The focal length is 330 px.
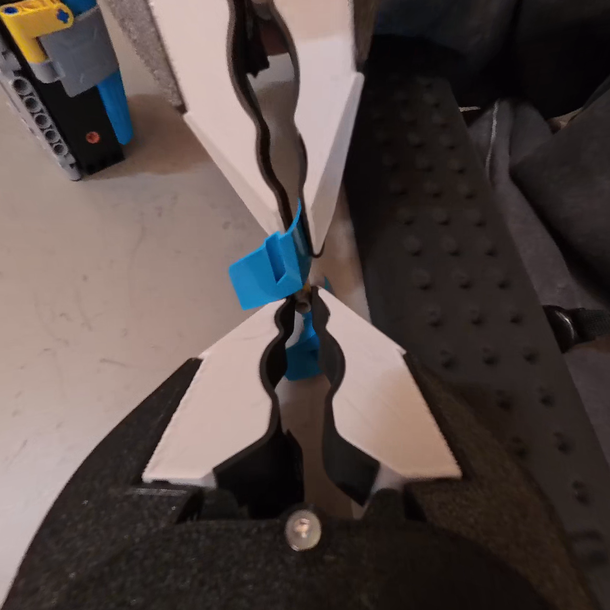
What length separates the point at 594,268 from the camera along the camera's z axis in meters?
0.238

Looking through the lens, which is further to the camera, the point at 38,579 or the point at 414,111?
the point at 414,111

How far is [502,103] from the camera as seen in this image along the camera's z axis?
1.066 feet

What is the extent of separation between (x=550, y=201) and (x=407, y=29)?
166mm

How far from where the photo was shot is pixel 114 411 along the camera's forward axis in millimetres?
146

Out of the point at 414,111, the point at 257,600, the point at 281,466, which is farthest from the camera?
the point at 414,111

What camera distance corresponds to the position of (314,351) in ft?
0.502

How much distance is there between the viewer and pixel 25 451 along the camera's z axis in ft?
0.441

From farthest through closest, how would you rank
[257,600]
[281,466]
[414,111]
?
[414,111] > [281,466] > [257,600]

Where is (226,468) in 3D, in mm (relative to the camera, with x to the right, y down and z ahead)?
(-16, 33, 63)

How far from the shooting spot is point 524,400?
155 millimetres

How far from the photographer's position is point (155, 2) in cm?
10.5

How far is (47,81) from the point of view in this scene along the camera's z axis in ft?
0.490

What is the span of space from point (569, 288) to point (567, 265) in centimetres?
2.6

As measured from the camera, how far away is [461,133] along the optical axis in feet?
0.774

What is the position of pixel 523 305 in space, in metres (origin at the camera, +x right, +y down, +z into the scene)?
(0.121, 0.001, 0.179)

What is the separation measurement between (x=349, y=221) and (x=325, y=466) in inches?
6.51

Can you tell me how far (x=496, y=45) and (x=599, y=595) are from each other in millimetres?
360

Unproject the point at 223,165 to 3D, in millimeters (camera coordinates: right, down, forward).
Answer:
(-31, -52, 125)

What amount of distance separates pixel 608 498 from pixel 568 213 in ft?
0.602

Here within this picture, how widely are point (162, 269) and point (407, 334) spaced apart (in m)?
0.135

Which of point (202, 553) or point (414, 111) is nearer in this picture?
point (202, 553)
